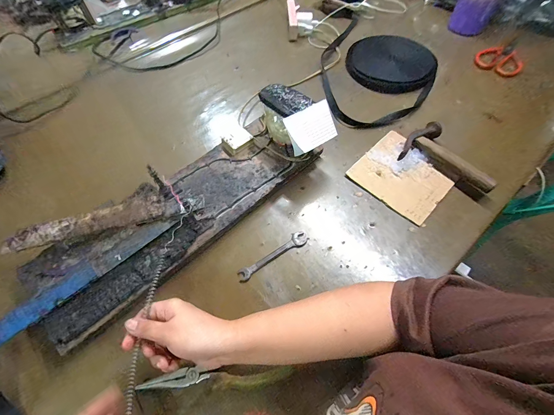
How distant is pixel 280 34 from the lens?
29.81 inches

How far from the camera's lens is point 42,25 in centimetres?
76.6

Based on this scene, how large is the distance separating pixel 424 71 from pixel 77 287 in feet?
2.498

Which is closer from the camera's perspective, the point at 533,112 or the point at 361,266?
the point at 361,266

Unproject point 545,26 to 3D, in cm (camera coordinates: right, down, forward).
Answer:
(71.2, -48.0, 72.2)

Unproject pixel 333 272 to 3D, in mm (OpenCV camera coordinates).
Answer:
(89, 102, 427)

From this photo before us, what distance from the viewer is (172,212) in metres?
0.398

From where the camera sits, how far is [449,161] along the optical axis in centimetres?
50.0

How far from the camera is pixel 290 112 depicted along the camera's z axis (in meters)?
0.433

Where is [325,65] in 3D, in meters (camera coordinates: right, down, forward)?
(0.120, -0.355, 0.679)

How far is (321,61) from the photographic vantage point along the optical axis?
2.222ft

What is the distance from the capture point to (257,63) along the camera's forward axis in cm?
69.5

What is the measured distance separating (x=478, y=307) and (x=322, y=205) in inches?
10.90

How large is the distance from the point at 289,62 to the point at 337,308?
2.063ft

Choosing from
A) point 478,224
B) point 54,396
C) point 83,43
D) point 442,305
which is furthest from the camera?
point 83,43

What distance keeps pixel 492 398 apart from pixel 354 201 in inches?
13.24

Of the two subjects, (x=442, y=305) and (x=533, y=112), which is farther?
(x=533, y=112)

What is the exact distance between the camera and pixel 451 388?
0.198 m

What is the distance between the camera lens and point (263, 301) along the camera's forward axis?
0.404 meters

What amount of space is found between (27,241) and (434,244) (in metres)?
0.606

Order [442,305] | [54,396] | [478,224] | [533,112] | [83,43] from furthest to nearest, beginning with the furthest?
[83,43], [533,112], [478,224], [54,396], [442,305]

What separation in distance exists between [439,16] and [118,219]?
0.997 metres

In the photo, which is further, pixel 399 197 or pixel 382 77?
pixel 382 77
